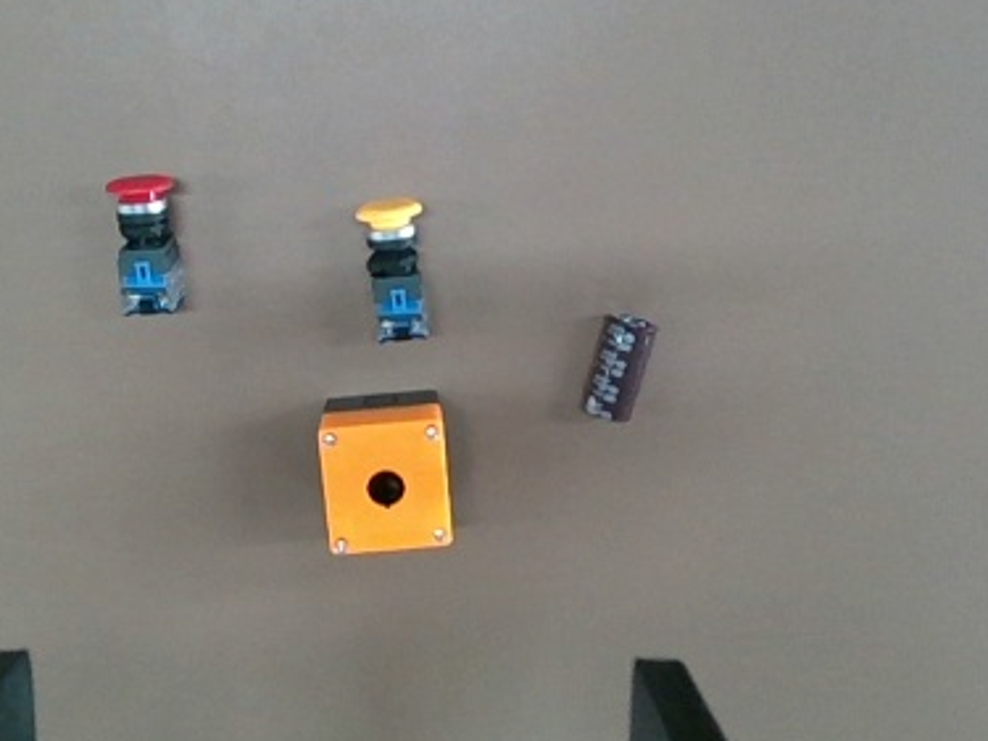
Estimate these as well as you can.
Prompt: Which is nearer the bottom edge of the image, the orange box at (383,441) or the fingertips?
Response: the fingertips

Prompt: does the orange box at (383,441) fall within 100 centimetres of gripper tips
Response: yes

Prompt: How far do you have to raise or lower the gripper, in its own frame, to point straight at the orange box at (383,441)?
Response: down by 6.2 centimetres

